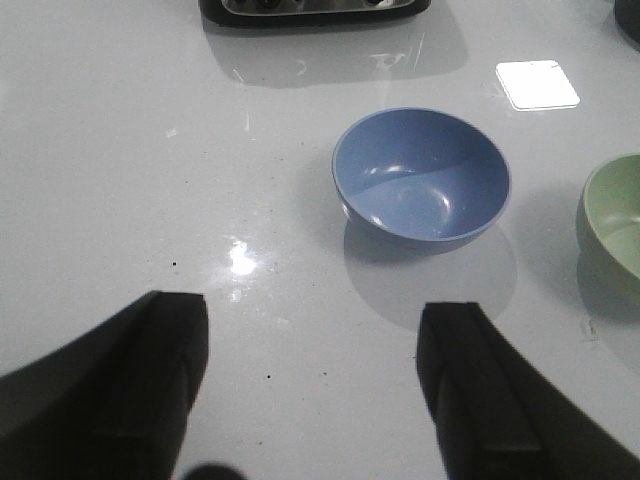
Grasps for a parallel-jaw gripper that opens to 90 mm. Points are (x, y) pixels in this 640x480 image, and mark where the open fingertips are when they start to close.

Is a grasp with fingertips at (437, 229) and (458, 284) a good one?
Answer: Yes

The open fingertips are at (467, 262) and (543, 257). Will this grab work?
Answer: No

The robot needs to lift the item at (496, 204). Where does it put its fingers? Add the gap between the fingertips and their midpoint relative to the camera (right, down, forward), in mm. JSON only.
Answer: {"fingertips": [[450, 201], [520, 199]], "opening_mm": 56, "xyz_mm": [130, -14, 389]}

